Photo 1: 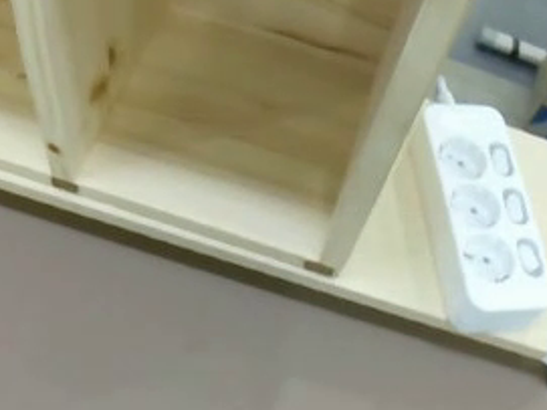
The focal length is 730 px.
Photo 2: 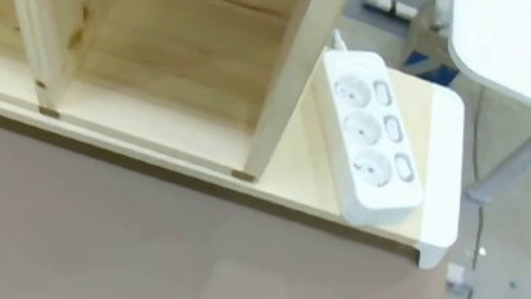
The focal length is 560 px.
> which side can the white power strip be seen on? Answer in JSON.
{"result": "right"}
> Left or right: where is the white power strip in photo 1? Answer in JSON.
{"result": "right"}
